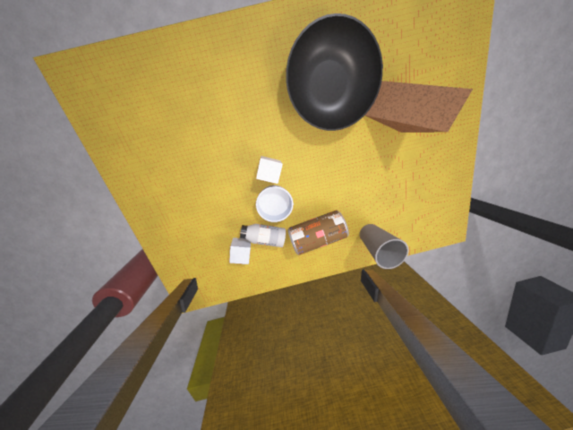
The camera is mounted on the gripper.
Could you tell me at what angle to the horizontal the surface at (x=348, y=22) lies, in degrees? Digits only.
63
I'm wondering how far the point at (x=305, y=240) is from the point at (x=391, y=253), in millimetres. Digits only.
200
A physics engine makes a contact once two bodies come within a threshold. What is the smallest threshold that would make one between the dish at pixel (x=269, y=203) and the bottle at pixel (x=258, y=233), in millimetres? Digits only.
17
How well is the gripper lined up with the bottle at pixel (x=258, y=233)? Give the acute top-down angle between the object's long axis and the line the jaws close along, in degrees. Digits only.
14
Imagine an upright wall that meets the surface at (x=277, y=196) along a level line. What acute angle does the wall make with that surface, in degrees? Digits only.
90
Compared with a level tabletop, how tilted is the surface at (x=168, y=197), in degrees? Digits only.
0
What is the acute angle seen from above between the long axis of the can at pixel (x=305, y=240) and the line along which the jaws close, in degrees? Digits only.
18
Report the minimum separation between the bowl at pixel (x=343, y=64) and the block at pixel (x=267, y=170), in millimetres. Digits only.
85
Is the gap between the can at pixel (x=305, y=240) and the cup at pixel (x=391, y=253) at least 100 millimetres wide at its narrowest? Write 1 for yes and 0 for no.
0
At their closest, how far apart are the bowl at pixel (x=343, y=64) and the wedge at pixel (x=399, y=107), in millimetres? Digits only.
26
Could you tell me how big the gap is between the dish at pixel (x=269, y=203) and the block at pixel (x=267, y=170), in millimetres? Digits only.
12
